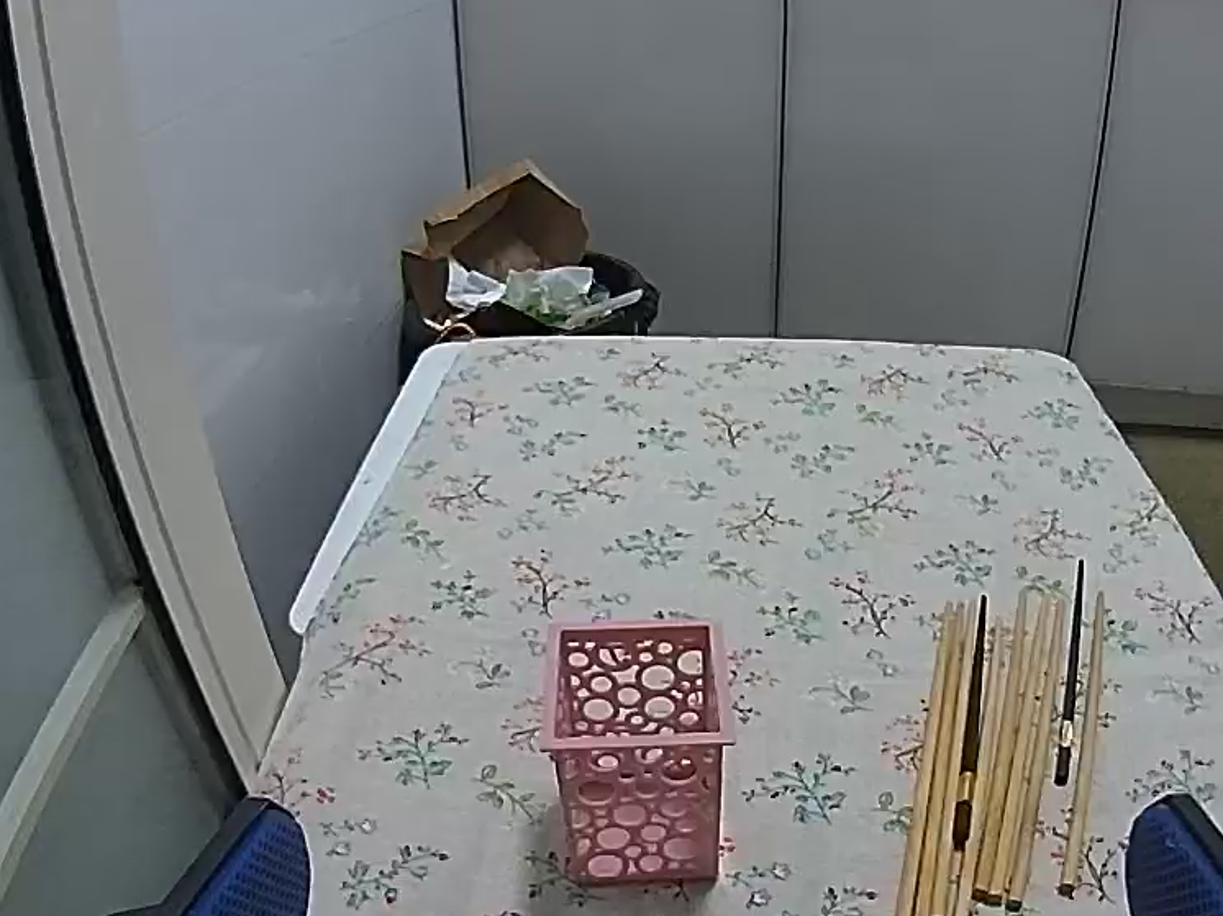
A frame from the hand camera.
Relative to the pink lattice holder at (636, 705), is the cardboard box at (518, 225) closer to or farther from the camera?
farther

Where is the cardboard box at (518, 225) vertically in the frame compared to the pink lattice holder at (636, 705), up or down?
up

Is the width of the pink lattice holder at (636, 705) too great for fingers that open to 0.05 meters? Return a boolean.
true

